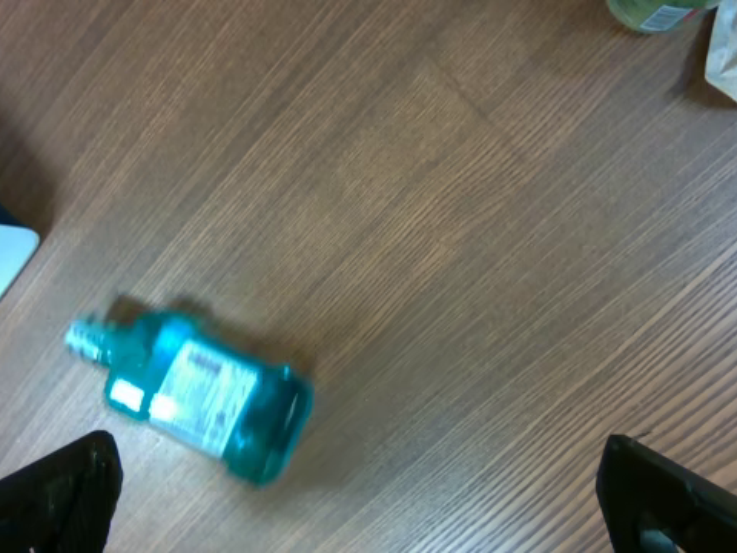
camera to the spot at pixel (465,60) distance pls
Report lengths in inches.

12.5

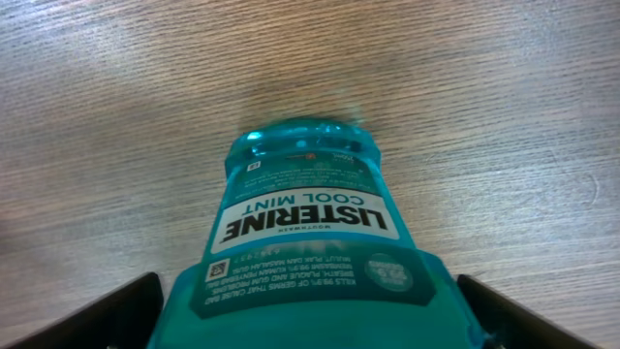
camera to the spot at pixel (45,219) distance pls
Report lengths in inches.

7.8

